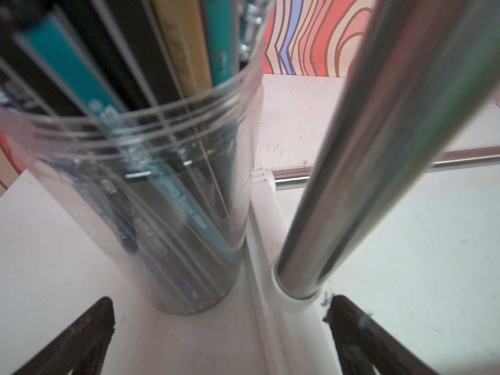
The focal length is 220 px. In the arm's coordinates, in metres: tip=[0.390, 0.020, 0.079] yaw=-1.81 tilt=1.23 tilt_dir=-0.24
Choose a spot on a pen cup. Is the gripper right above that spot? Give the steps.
Pen cup: at (146, 173)
Going straight down, the gripper lands at: (220, 343)
Offset right in the image ≈ -0.021 m
Offset up in the image ≈ 0.013 m
Image right, in the arm's axes = (cos(yaw), sin(yaw)) = (cos(-1.81), sin(-1.81)) = (-0.237, -0.972)
Image up, in the arm's axes = (-sin(yaw), cos(yaw)) = (0.972, -0.237)
Move = offset right × image right + offset up × image up = -0.021 × (-0.237, -0.972) + 0.013 × (0.972, -0.237) = (0.018, 0.017) m
New position = tip + move = (0.390, 0.020) + (0.018, 0.017) = (0.408, 0.037) m
Distance to move = √(0.018² + 0.017²) = 0.025 m
Lined up (within 0.02 m)? 0.025 ≥ 0.02, so no
